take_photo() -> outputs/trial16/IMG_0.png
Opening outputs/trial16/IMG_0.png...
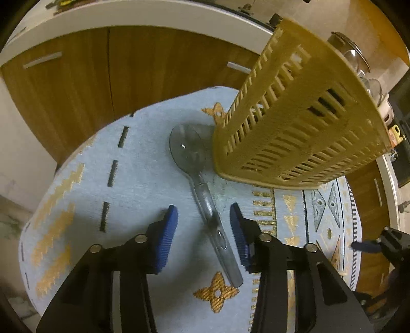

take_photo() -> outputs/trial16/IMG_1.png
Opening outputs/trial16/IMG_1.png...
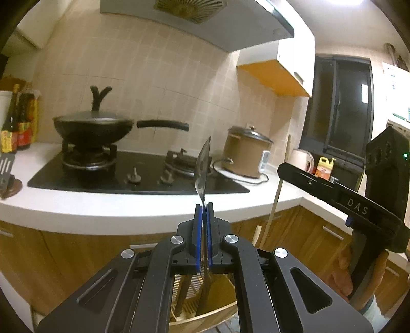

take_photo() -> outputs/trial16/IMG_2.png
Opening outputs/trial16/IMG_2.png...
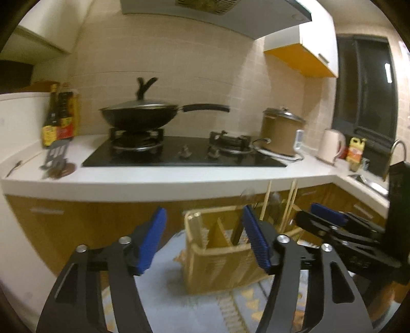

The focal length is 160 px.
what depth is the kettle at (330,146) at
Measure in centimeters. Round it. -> 80
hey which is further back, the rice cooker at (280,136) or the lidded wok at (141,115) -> rice cooker
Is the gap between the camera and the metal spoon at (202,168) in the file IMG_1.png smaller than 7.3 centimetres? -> No.
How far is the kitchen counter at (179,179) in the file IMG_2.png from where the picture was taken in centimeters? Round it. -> 36
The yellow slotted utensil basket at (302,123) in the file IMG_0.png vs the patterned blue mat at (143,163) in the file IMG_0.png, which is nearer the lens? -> yellow slotted utensil basket
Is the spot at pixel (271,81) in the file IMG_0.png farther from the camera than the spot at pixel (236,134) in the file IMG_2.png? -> No.
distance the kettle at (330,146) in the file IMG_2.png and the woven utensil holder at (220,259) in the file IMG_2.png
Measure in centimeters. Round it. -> 108
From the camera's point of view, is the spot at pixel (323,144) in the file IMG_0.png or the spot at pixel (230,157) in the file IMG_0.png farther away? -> spot at pixel (230,157) in the file IMG_0.png
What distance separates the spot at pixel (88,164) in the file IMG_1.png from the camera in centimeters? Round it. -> 39
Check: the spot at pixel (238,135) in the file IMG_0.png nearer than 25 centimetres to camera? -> Yes.
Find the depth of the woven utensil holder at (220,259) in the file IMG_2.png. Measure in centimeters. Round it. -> 16
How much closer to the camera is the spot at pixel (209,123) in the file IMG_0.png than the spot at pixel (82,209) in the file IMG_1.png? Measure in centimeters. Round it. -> 5
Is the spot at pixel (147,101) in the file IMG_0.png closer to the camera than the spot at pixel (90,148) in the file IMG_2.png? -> Yes.
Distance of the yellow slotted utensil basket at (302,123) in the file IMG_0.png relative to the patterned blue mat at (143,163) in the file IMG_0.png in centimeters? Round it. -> 13
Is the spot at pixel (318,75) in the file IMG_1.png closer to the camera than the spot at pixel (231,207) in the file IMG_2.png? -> No.
